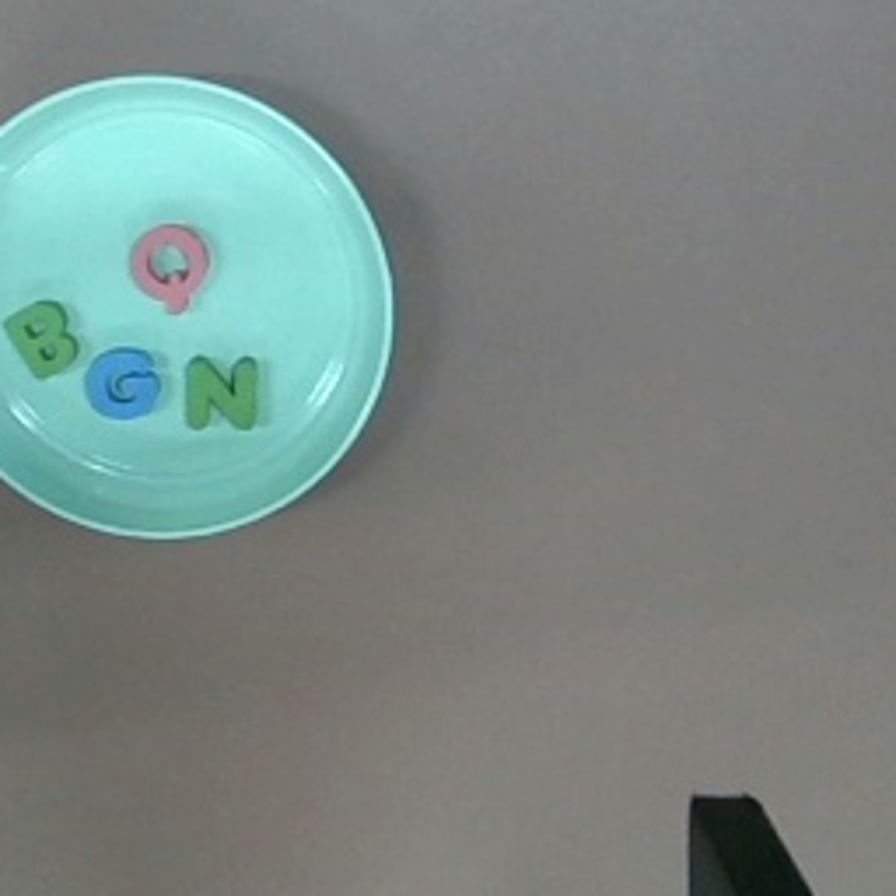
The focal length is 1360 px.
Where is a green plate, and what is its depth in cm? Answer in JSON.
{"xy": [155, 288], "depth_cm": 58.5}
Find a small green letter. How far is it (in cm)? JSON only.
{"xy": [211, 393], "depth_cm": 59.6}
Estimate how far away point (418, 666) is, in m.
0.631
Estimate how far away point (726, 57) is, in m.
0.572
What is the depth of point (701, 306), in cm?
59.5
